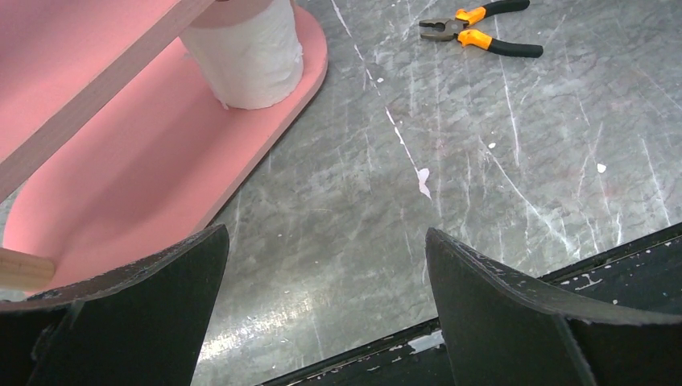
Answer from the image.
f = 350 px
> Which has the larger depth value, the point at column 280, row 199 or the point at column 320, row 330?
The point at column 280, row 199.
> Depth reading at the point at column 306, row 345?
0.296 metres.
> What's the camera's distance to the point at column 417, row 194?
0.344 metres.
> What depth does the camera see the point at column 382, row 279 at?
0.314 metres.
